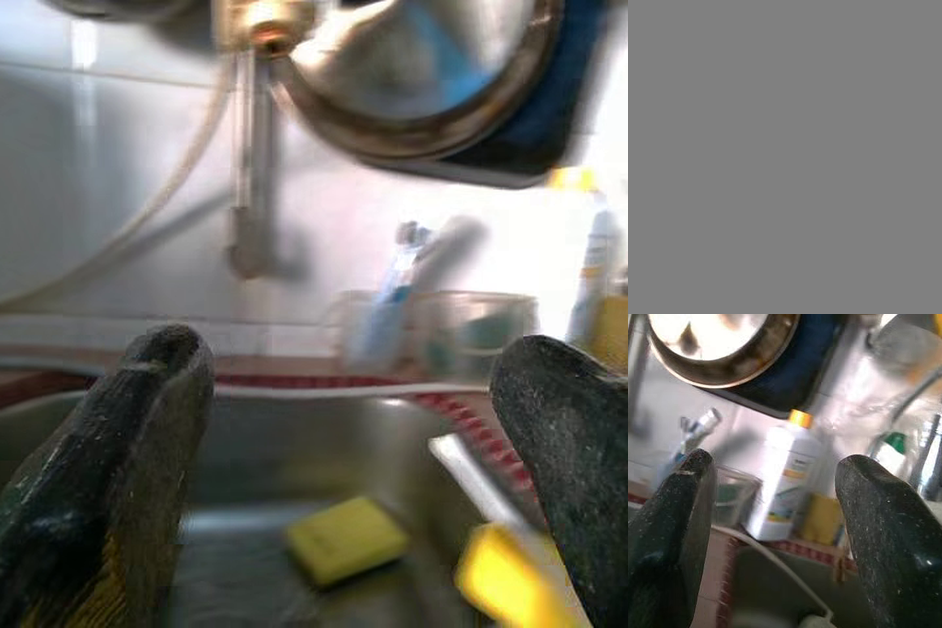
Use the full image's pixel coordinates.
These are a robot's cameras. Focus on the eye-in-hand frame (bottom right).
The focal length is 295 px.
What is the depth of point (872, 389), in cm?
56.8
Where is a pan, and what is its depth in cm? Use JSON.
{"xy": [722, 320], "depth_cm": 46.5}
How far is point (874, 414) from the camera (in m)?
0.555
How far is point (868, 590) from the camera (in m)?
0.074
